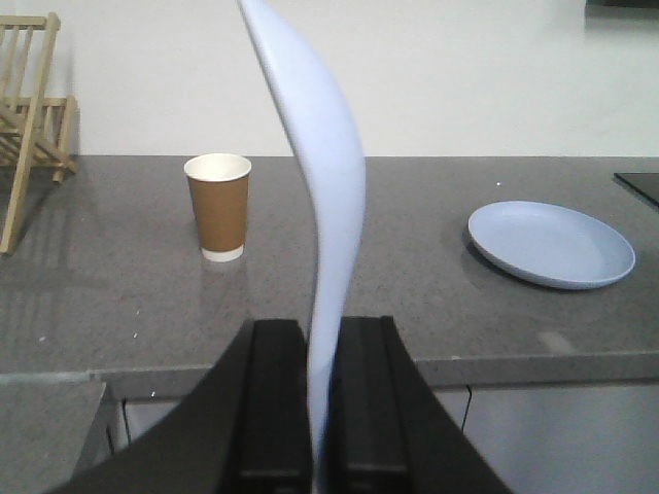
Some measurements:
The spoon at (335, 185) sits 9.9 centimetres from the camera.
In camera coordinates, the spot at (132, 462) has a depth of 6.8 centimetres.
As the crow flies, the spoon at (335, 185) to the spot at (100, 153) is 104.6 centimetres.
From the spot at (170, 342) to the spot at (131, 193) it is 39.9 centimetres.
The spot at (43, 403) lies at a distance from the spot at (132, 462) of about 50.9 centimetres.
